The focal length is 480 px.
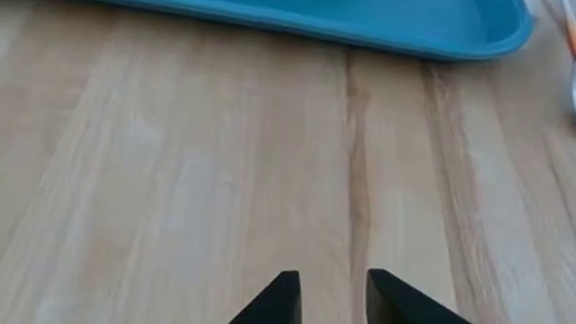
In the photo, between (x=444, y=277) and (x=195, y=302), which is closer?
(x=195, y=302)

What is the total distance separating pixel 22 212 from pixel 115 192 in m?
0.038

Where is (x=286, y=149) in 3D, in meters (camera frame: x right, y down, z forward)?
(-0.001, -0.006, 0.247)

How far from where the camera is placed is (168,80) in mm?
265

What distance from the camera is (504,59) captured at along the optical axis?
1.103ft

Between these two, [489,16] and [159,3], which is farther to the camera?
[489,16]

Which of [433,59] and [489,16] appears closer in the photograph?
[433,59]

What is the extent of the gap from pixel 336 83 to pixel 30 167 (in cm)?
17.0

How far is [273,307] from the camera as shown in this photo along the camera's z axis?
8.3 cm

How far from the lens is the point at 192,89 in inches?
10.39

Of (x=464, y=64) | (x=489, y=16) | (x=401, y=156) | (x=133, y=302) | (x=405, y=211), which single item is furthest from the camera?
(x=489, y=16)

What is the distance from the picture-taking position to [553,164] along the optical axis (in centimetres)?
27.4

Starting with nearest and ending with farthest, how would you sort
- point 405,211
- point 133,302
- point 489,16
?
point 133,302
point 405,211
point 489,16

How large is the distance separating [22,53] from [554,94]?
0.325 meters

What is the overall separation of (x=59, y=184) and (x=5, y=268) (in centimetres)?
4.4

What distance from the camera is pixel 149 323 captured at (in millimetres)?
177

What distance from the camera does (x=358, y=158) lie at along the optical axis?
0.825 feet

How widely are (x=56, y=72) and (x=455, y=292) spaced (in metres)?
0.228

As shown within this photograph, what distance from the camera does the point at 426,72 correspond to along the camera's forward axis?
31.0 centimetres

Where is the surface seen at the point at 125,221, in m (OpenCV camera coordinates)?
(-0.070, 0.026, 0.204)

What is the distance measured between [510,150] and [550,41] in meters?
0.137

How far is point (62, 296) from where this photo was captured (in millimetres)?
178

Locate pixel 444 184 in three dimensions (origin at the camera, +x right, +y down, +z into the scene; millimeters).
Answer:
(81, 12, 249)
